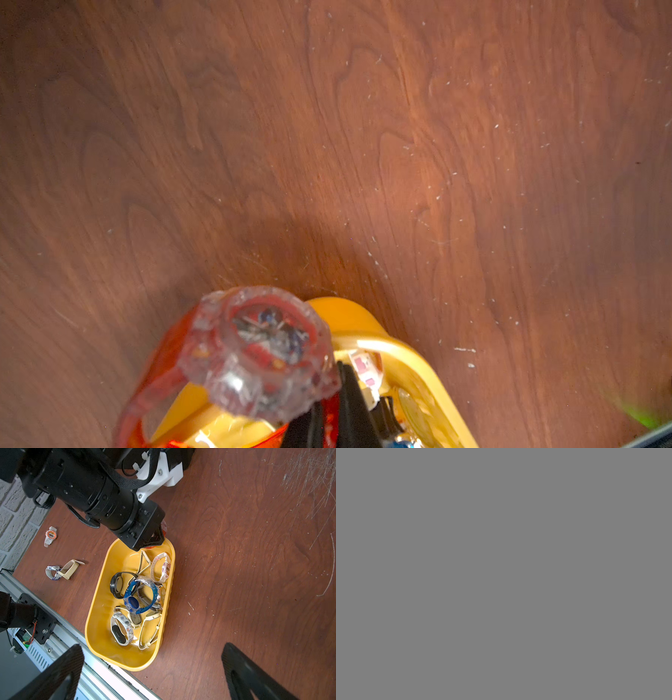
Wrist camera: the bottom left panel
Left or right of the claw is the beige-strapped watch at pixel (70, 569)?
left
How much further along its pointing direction must the tool tip go to reach the level of the beige-strapped watch at pixel (70, 569)?
about 31.0 centimetres
